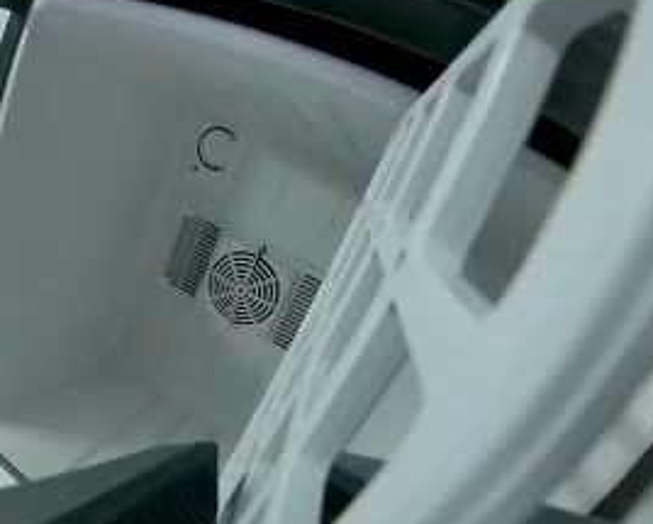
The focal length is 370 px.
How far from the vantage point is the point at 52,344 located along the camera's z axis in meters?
0.307

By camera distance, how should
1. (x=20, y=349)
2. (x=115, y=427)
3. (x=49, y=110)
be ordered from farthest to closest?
(x=115, y=427)
(x=20, y=349)
(x=49, y=110)

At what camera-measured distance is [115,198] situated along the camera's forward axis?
0.317 m

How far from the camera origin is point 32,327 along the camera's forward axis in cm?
27.2

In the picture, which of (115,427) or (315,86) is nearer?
(315,86)

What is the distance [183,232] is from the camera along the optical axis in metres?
0.387

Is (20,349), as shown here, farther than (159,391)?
No

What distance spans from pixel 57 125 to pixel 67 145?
2.0 cm

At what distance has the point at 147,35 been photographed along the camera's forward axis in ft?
0.565

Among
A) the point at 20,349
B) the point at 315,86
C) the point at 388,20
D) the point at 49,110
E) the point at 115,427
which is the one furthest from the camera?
the point at 115,427

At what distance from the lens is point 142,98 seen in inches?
11.36

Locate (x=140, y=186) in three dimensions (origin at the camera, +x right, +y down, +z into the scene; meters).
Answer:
(-0.191, -0.080, 0.346)

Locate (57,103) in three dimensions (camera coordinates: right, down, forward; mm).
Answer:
(-188, -117, 208)

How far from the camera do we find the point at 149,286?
405 mm

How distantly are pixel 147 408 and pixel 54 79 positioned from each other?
1.143ft

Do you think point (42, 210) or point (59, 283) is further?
point (59, 283)

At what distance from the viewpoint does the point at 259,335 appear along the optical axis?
1.292ft

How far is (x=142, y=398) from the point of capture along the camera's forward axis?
380 mm

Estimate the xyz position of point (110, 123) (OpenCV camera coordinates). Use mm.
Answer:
(-178, -120, 266)

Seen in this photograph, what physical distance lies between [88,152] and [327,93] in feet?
0.704

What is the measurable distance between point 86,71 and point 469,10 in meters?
0.257

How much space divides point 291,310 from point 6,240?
274 mm
